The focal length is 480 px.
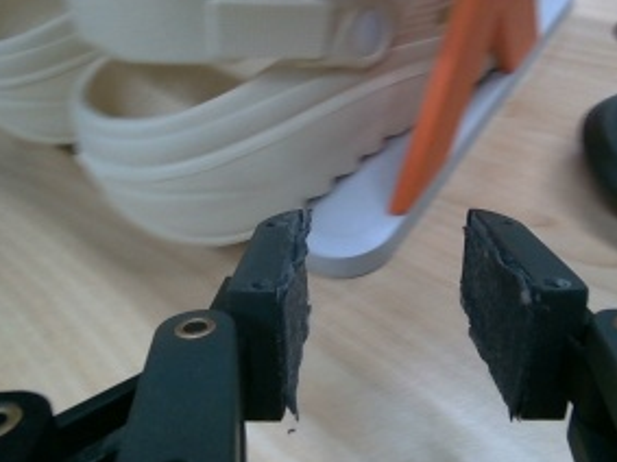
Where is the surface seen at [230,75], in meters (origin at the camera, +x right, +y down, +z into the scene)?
(-0.033, -0.066, 0.202)

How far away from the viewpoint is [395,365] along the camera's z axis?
6.07 inches

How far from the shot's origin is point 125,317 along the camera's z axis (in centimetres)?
18.5

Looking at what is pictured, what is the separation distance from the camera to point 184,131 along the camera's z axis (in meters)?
0.144

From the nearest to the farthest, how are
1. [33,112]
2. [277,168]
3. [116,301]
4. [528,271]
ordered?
[528,271] < [277,168] < [116,301] < [33,112]

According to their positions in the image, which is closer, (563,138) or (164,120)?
(164,120)

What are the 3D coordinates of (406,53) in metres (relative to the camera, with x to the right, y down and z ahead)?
(0.038, -0.069, 0.181)

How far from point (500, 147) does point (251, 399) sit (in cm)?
17.8

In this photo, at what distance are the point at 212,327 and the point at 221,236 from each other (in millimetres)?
101

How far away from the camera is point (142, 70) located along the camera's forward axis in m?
0.189

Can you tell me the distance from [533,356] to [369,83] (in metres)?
0.129

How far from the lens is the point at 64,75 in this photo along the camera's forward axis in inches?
8.25

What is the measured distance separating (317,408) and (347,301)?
0.130 ft

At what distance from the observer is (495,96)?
21.4 cm

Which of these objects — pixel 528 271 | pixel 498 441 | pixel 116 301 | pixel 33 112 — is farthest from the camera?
pixel 33 112

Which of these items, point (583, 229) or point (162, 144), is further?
point (583, 229)

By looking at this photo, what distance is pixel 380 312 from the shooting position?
168 mm

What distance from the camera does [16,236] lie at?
0.224 metres

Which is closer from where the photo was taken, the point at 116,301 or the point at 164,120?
the point at 164,120

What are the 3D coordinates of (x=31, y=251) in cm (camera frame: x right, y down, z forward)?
(-12.0, 0.9, 21.6)

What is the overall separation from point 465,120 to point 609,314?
155 mm

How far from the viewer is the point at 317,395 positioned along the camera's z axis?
6.01 inches

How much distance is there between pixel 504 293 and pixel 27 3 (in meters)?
0.275
